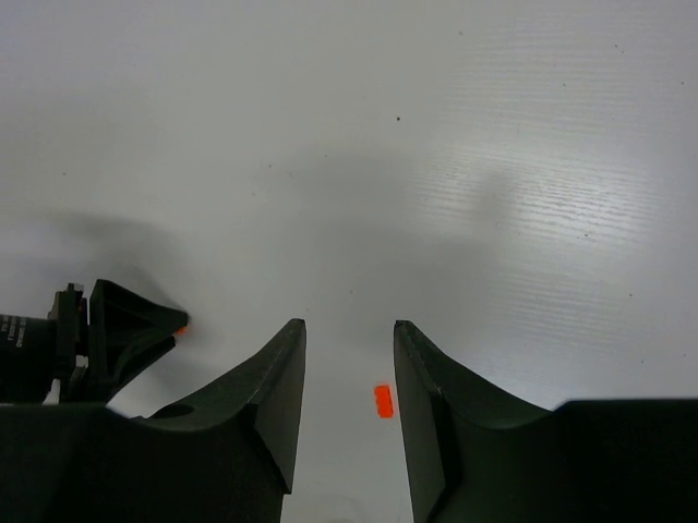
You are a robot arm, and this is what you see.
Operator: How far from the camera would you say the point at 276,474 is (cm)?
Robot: Roughly 9 cm.
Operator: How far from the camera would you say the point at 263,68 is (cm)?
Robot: Roughly 33 cm.
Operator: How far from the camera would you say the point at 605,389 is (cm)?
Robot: Roughly 29 cm.
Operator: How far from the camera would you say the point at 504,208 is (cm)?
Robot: Roughly 29 cm.
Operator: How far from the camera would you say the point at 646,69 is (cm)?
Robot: Roughly 26 cm.
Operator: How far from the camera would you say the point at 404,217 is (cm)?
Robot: Roughly 31 cm.
